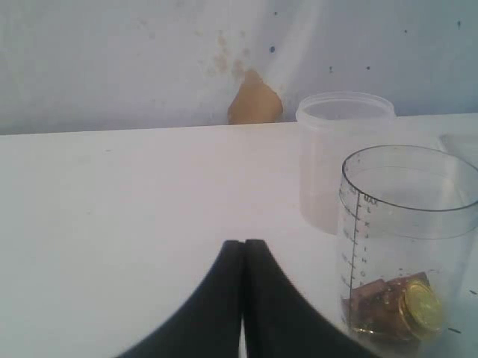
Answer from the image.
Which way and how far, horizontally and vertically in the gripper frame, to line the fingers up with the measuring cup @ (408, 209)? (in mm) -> 91 mm to the right; 22 mm down
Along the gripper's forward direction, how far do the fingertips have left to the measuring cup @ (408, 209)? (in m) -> ~0.077 m
